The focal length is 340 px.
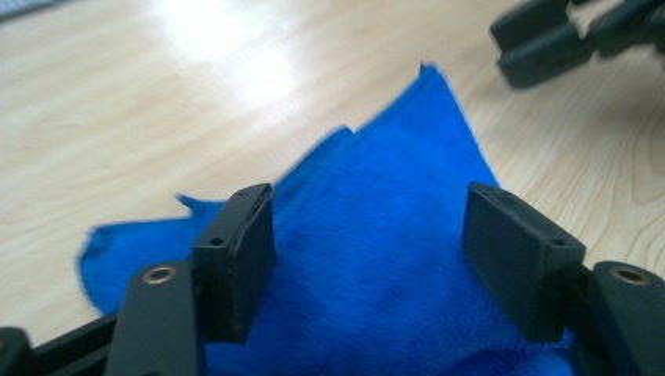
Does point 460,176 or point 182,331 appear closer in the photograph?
point 182,331

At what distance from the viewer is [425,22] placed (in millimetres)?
295

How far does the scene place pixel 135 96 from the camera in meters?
0.24

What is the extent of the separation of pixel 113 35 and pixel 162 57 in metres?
0.06

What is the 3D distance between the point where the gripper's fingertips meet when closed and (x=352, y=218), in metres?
0.04

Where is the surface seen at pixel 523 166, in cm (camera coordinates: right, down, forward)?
(11.0, -1.2, 19.4)

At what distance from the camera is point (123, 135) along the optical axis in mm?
215

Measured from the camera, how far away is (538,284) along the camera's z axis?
0.228 feet

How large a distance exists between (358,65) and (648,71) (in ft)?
0.69

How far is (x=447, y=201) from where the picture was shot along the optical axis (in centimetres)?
16.7

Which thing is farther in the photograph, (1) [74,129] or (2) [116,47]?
(2) [116,47]

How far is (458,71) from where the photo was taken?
251mm

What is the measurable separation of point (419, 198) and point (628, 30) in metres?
0.13

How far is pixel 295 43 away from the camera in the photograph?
27.7cm

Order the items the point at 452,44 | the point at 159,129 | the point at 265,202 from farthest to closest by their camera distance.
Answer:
the point at 452,44 → the point at 159,129 → the point at 265,202

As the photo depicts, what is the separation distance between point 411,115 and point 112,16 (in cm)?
29.6

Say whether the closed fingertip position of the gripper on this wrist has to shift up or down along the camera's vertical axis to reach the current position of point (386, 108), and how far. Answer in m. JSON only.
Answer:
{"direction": "up", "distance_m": 0.054}

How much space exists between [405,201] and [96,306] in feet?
0.45

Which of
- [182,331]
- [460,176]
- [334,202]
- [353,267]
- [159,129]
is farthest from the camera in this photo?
[159,129]

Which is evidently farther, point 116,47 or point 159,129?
point 116,47

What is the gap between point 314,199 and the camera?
0.521ft

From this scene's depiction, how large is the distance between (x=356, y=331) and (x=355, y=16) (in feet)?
0.92

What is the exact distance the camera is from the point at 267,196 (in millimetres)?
99

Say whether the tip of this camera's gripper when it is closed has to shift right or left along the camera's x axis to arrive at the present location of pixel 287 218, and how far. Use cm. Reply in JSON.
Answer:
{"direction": "left", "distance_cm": 3.0}

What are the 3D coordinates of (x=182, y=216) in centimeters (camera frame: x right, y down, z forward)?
(-7.7, 1.5, 17.5)

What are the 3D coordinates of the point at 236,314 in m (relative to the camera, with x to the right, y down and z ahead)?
(-0.020, 0.027, 0.071)

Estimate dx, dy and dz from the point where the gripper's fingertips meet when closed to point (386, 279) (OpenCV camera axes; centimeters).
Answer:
(0.9, 2.7, 1.1)
